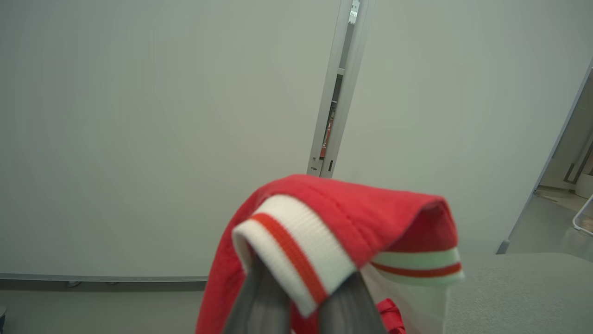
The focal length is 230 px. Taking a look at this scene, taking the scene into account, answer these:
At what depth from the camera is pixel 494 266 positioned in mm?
528

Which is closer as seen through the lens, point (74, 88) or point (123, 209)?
point (74, 88)

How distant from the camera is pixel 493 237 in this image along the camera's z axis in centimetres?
97.3

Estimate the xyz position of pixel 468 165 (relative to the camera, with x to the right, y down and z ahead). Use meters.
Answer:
(0.629, 0.000, 0.814)

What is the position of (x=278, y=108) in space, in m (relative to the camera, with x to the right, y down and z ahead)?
(-0.048, -0.154, 0.609)

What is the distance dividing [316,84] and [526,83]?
0.782 metres

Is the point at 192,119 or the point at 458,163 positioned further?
the point at 458,163

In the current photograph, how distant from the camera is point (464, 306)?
0.378 metres

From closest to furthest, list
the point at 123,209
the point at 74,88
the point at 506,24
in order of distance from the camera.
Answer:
the point at 74,88, the point at 123,209, the point at 506,24

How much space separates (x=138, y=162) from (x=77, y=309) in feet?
1.529

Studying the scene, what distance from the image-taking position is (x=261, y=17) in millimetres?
529

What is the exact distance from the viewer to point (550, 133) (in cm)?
86.7

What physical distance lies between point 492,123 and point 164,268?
1.187m

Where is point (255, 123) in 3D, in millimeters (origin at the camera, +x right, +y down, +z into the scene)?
(-108, -113, 607)

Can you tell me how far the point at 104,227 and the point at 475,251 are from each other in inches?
53.93

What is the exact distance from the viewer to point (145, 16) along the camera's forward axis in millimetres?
473

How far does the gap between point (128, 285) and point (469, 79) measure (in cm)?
127.9

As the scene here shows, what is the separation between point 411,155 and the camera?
74.5 cm

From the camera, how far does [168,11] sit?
1.576ft

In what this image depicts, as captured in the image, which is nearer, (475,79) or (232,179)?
(232,179)

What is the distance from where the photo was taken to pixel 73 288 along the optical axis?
2.142 feet

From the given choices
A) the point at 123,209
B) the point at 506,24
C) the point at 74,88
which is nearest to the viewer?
the point at 74,88

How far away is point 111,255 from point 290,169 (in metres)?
0.564
